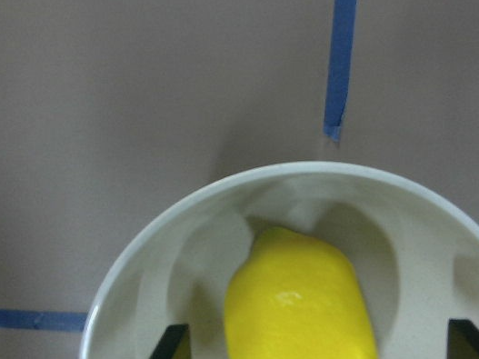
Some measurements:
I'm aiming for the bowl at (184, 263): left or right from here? My answer: left.
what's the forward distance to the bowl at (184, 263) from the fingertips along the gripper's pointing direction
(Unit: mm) Roughly 32 mm ahead of the tips.
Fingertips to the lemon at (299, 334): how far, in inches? 0.4 in in a straight line.
